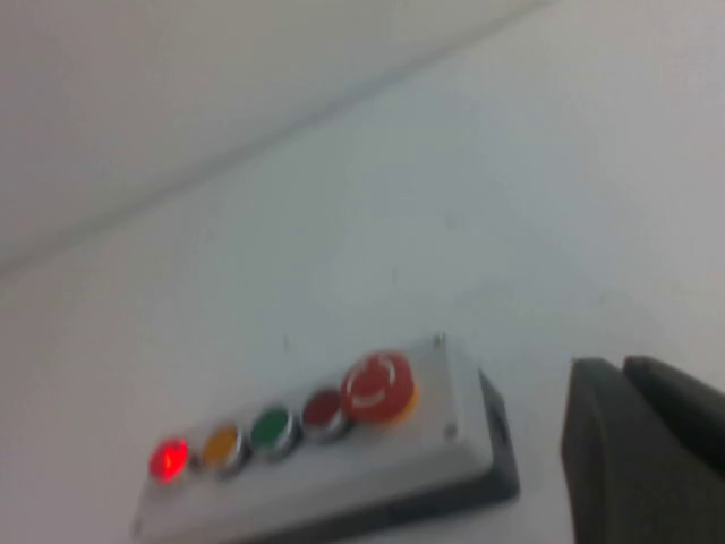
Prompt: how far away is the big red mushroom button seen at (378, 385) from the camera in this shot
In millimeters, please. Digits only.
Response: 324

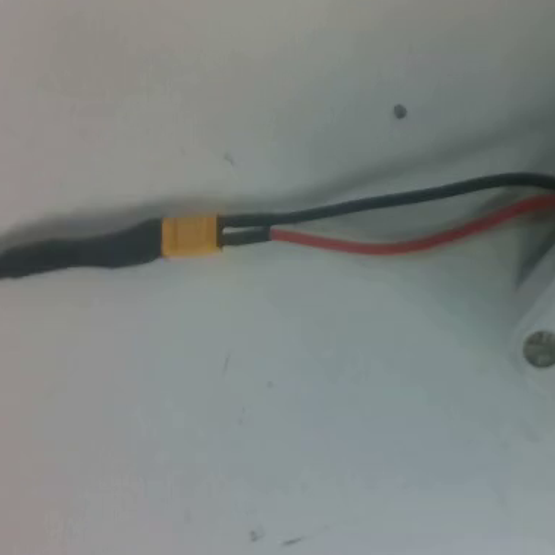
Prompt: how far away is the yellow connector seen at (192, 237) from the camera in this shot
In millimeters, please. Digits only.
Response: 235

